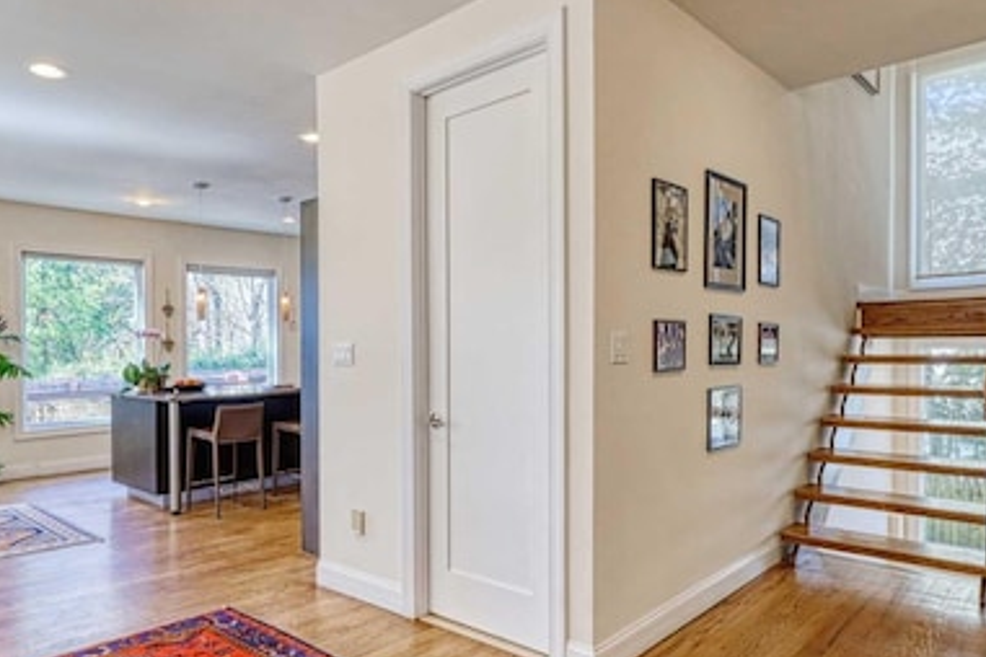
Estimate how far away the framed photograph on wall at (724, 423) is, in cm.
334.4
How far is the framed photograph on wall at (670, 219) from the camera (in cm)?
288.7
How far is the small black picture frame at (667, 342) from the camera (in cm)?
291.4
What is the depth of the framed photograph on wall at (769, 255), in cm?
372.7
